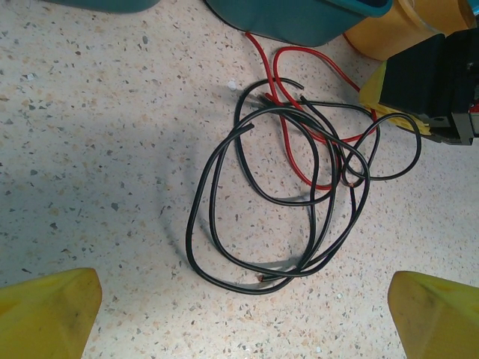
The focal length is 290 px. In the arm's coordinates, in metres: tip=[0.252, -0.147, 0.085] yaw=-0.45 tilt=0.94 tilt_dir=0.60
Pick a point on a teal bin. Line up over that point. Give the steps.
Teal bin: pixel (304, 22)
Spot straight below the gripper: (164, 279)
Gap right in the picture: about 0.077 m
Gap up in the picture: about 0.178 m
Picture right, in the arm's axes = (cos(yaw), sin(yaw)) = (cos(-0.45), sin(-0.45)) = (0.900, -0.435)
Picture up, in the arm's axes = (-sin(yaw), cos(yaw)) = (0.435, 0.900)
Move = gap right * picture right + gap up * picture up = 0.077 * (0.900, -0.435) + 0.178 * (0.435, 0.900) = (0.147, 0.127) m
New position = tip + move = (0.252, -0.147) + (0.147, 0.127) = (0.399, -0.020) m
Distance to move = sqrt(0.147^2 + 0.127^2) = 0.194 m
Lined up to begin with (within 0.02 m)? 0.194 >= 0.02, so no
